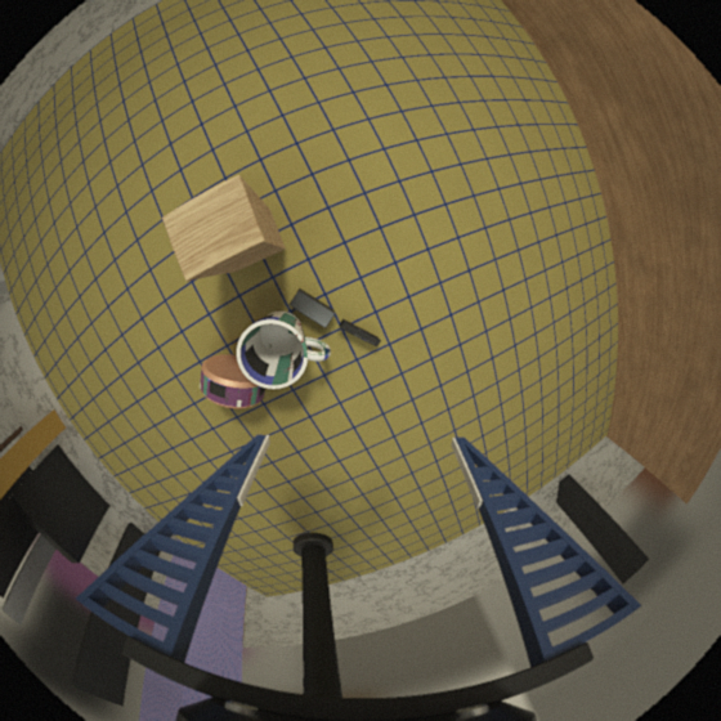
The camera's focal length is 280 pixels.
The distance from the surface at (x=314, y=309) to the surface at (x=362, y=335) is 7.0cm.
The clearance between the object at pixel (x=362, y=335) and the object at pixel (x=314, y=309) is 1.6cm.
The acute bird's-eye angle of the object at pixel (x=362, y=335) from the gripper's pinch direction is 29°.
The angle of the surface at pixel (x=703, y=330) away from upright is 0°.
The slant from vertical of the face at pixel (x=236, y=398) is 71°.
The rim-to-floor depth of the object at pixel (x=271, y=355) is 8.4cm.
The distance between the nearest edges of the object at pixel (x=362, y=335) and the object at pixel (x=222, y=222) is 11.7cm.
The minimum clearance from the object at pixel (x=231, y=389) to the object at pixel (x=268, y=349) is 0.9cm.
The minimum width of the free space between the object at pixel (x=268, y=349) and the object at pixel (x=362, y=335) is 2.7cm.
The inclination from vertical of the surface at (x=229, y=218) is 90°.
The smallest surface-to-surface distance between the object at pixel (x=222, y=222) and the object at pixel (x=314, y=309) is 5.3cm.
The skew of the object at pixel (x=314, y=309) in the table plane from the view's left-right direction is 35°.
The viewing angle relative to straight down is 23°.
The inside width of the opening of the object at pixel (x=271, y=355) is 6.8cm.
